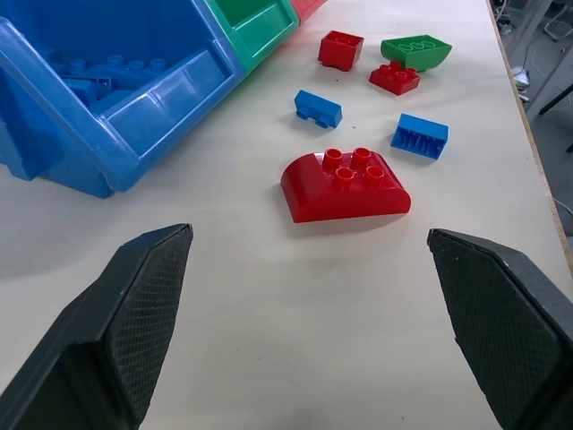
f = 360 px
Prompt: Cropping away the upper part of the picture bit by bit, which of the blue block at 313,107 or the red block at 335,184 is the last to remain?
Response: the red block

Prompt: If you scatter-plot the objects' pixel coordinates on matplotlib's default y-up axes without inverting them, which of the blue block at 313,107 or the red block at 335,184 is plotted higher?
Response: the red block

